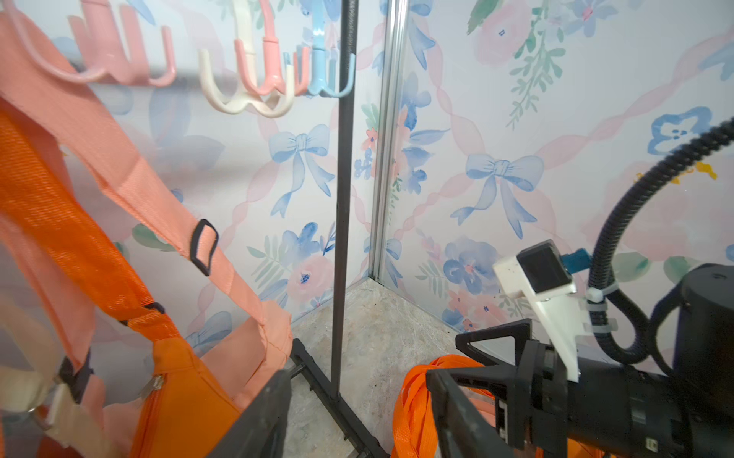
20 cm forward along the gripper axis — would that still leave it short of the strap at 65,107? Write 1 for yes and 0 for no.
0
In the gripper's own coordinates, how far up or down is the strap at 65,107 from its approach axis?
up: 8.3 cm
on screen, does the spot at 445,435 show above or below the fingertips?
below
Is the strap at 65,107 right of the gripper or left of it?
left
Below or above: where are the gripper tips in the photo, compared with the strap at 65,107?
below
